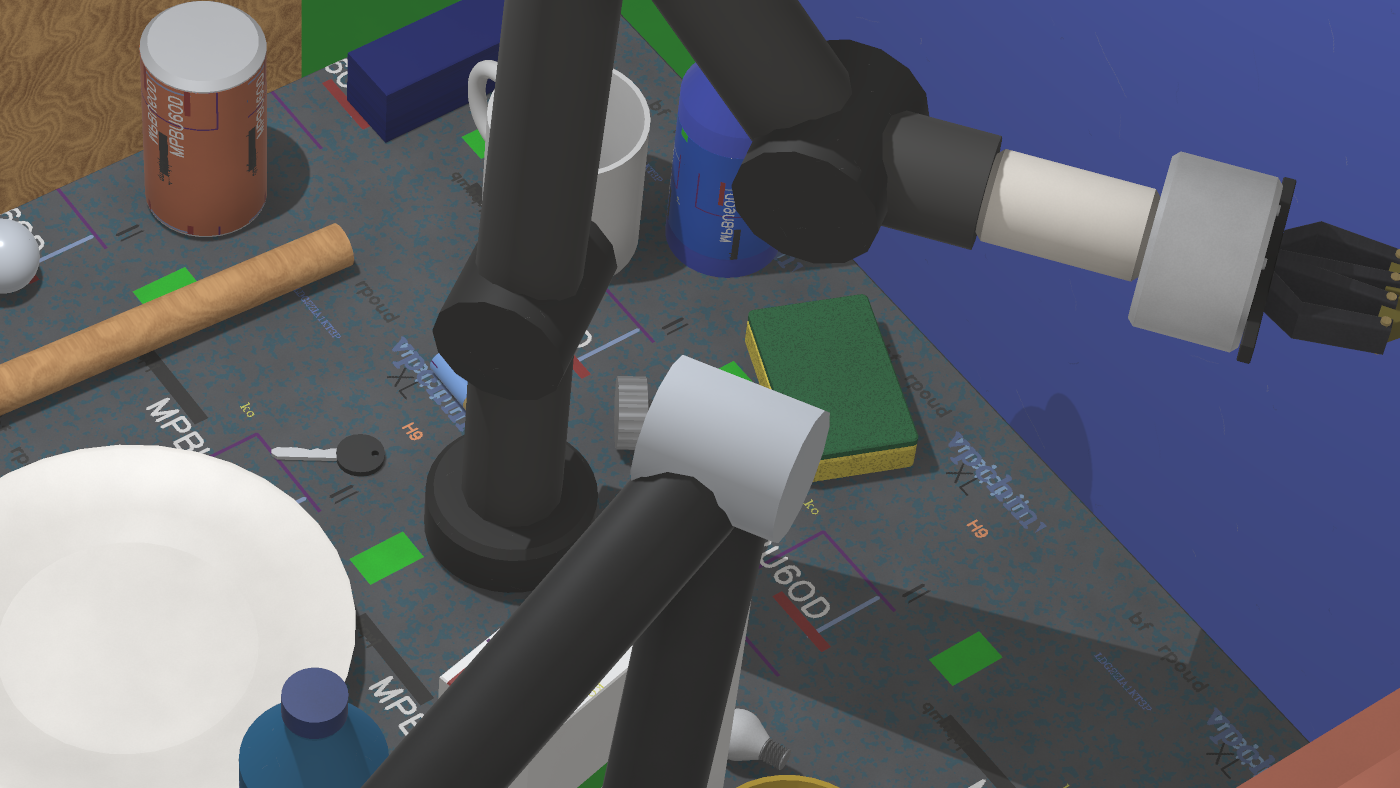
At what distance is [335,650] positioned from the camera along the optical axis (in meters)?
2.027

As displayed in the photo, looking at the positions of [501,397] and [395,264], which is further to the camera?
[395,264]

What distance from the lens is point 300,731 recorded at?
1.832 metres

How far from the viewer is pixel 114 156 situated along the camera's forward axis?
274.4 cm

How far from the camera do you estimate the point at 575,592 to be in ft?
5.201

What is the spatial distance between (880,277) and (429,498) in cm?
60.0

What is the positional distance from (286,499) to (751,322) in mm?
272

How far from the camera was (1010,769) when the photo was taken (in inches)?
80.26

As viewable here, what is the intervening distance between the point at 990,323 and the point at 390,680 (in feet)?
1.989

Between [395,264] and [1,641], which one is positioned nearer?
[1,641]

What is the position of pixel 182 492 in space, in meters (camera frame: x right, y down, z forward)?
(-0.264, 0.050, 2.088)

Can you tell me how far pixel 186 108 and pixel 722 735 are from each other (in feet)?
1.512

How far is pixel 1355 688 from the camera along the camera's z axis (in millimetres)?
2347

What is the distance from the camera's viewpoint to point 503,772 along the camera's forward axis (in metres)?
1.589

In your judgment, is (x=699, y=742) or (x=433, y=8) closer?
(x=699, y=742)

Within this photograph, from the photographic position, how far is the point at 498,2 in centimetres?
229.0

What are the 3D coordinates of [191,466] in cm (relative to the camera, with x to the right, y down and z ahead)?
(-26.0, 3.7, 209.2)

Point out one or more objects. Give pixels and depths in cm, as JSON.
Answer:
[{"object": "block", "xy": [423, 67], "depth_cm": 225.4}, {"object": "key", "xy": [345, 454], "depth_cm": 212.6}]
